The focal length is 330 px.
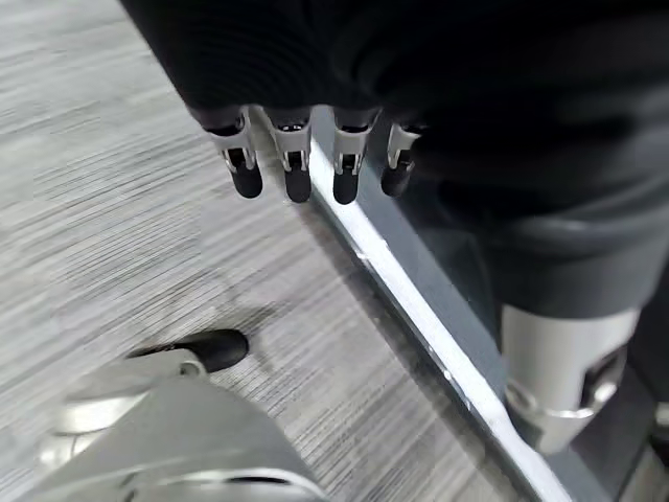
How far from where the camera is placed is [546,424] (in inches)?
3.46

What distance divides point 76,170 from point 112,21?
0.34 m

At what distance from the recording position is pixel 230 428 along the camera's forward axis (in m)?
0.17

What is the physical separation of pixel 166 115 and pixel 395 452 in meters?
0.77

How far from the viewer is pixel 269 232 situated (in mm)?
637

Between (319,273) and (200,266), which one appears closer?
(200,266)

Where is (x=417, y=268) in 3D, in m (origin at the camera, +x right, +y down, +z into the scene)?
(0.125, -0.002, 0.535)

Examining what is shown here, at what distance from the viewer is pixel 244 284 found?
0.60m

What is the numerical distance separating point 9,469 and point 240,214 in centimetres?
50.6

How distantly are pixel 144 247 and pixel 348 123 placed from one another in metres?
0.56

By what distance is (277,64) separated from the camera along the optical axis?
6.8 centimetres

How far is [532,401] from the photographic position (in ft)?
0.28

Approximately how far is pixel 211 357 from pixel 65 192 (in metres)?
0.38

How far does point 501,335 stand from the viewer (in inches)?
3.09

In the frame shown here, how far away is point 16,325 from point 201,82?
63.0 centimetres

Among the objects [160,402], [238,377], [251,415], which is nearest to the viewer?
[251,415]

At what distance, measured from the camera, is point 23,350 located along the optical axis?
48.7 centimetres

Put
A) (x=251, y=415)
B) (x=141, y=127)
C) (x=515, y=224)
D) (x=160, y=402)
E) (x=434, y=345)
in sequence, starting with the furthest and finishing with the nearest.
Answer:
(x=141, y=127)
(x=434, y=345)
(x=160, y=402)
(x=251, y=415)
(x=515, y=224)

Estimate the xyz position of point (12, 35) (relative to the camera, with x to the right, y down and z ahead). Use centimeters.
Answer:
(-61.9, -44.0, 59.6)

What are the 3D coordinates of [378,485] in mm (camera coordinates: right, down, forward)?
(66, 383, 580)

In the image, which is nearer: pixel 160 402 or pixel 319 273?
pixel 160 402

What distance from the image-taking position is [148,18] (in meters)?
0.06

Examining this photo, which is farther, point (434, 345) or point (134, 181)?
point (134, 181)
